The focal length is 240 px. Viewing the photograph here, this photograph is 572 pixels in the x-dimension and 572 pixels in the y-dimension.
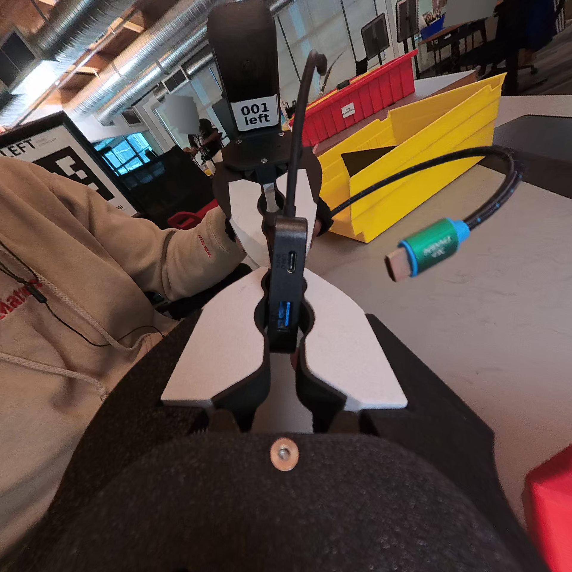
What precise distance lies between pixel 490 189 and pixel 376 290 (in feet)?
0.728

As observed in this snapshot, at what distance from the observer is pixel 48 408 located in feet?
0.820

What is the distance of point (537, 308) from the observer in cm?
18.6

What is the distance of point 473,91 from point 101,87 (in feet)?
21.261

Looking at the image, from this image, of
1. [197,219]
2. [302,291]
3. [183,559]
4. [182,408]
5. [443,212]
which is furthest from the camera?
[197,219]

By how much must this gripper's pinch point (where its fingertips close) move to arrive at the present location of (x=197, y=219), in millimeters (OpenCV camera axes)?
(-330, -240, 748)

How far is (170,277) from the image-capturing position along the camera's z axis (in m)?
0.415

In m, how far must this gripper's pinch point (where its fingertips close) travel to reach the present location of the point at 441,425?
0.103

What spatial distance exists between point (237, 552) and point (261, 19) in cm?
23.6

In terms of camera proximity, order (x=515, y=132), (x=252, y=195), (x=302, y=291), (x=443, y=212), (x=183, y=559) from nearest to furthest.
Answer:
(x=183, y=559)
(x=302, y=291)
(x=252, y=195)
(x=443, y=212)
(x=515, y=132)

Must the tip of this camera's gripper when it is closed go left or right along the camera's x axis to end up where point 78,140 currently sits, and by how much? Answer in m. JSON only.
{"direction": "left", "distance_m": 0.570}

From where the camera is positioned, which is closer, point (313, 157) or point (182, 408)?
point (182, 408)

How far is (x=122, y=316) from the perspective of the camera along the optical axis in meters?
0.368

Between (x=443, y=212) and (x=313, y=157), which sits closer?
(x=313, y=157)

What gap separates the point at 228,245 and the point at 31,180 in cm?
26.7

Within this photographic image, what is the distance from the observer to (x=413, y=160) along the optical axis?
0.321m

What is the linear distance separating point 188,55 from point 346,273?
6.997 metres

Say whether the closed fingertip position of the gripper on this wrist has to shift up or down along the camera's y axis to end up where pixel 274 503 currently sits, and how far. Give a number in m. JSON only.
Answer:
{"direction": "down", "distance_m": 0.047}

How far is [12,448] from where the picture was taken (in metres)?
0.220

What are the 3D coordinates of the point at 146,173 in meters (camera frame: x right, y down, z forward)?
(-0.650, -0.526, 1.120)

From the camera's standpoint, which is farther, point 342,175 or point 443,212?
point 342,175

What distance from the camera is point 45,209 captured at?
1.064ft

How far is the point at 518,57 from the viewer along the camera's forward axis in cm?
239.7

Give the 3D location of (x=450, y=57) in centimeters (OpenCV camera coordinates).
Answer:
(208.7, -289.7, 304.8)

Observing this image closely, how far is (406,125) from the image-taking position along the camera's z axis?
0.482 meters

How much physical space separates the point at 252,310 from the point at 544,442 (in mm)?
179

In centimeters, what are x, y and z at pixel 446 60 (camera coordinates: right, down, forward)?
(206.1, -290.3, 308.3)
